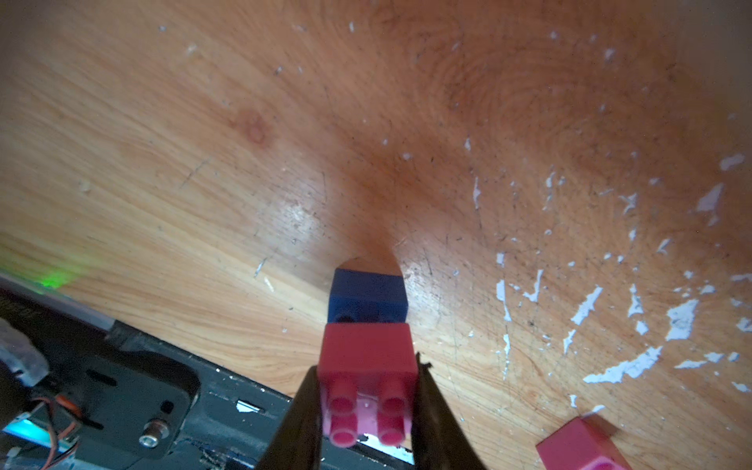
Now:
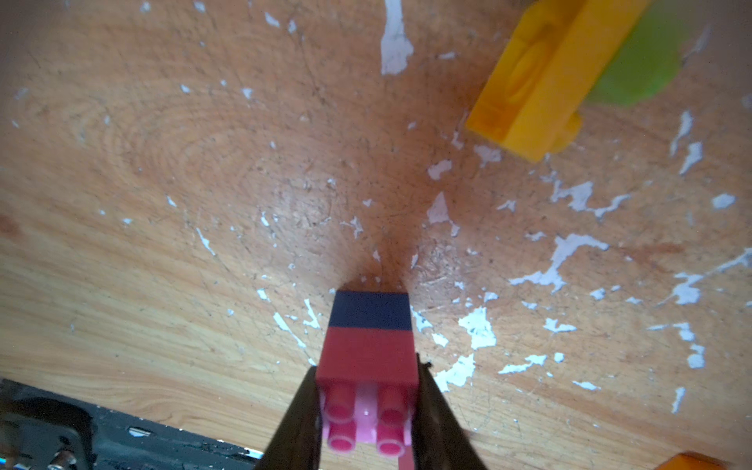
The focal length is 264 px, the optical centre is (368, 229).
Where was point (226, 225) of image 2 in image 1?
[508, 179]
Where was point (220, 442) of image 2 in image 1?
hidden
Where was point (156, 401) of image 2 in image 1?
[300, 369]
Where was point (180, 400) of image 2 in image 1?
hidden
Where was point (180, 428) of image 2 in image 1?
hidden
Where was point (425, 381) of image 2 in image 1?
on the gripper
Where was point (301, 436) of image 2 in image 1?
on the gripper
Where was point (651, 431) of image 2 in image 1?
out of view
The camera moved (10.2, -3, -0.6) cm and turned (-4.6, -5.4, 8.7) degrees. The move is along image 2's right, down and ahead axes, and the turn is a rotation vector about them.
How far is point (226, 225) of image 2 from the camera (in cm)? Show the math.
Match in image 1: (508, 179)
Lens distortion: small
Without the rotation = (508, 179) rotated by (4.6, 5.4, -8.7) degrees = (533, 129)
Parallax in x = 533 - 226 = 307 px
Pixels from centre = 533 - 368 = 165 px
Depth = (focal length * move right - pixels from centre * move ahead) / parallax = (264 * 10.2 - 165 * (-0.6)) / 307 = (2692.8 - (-99)) / 307 = 2791.8 / 307 = 9.1 cm
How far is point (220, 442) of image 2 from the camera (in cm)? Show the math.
Match in image 1: hidden, so can't triangulate
Depth: about 15.6 cm
